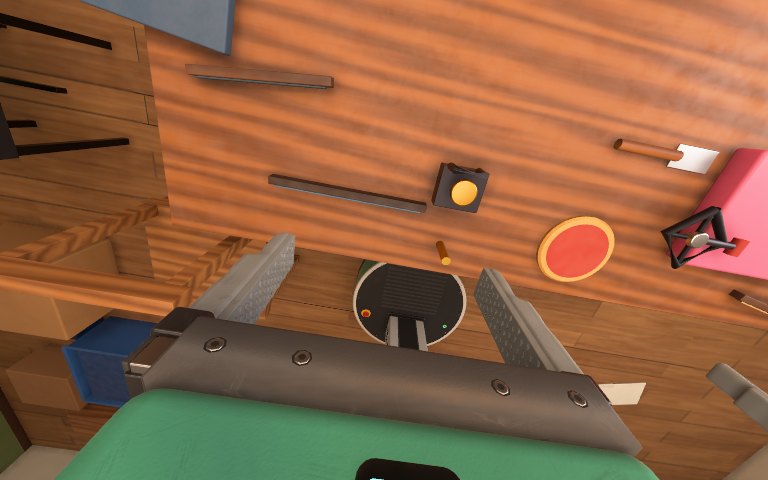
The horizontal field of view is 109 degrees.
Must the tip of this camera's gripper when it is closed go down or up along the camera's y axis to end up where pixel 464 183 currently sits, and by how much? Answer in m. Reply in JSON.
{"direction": "up", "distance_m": 0.130}

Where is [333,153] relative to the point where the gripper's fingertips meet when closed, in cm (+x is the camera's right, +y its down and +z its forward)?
(-11.4, -20.7, 44.6)

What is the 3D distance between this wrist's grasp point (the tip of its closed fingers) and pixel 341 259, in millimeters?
1464

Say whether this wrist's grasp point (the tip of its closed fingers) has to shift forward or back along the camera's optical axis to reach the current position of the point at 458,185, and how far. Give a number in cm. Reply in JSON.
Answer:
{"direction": "forward", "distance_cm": 39.7}

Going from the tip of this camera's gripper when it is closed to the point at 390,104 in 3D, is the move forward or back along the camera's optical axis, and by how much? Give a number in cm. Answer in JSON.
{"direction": "forward", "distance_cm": 40.3}

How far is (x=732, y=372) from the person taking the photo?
26.1 centimetres

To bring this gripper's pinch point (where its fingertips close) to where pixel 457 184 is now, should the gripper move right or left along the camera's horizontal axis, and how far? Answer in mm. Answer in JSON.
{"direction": "right", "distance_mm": 147}

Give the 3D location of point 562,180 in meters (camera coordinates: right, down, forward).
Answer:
(0.402, -0.134, 0.620)

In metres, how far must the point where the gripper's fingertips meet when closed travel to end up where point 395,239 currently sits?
0.527

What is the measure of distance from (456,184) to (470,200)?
4.6cm

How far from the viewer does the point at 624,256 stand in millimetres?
692

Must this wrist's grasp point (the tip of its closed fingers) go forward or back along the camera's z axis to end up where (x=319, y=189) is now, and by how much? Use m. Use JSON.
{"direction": "forward", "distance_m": 0.451}

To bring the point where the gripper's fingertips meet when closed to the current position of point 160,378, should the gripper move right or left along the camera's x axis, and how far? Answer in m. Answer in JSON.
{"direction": "left", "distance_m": 0.048}

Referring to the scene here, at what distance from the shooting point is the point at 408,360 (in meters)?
0.072

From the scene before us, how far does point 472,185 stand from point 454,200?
4.6 cm

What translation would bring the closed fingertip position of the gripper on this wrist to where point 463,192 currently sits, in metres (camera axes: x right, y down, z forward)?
(0.161, -0.113, 0.402)

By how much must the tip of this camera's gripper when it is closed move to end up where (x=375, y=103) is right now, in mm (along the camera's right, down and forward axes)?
(-20, -297, 403)

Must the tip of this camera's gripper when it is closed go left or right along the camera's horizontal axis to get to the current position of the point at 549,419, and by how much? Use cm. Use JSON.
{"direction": "right", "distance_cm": 3.6}

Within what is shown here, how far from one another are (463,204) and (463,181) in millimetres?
48

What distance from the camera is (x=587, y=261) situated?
26.94 inches
